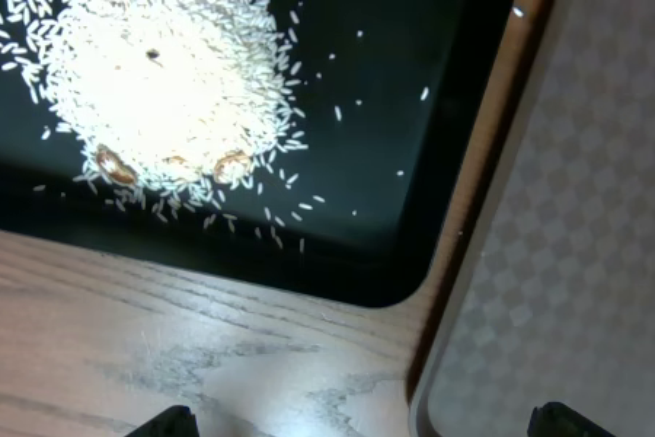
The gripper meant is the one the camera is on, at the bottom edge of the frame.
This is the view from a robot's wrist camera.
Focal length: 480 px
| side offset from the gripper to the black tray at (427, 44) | 1.3 in right |
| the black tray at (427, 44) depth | 9.1 in |
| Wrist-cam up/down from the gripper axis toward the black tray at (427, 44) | up |
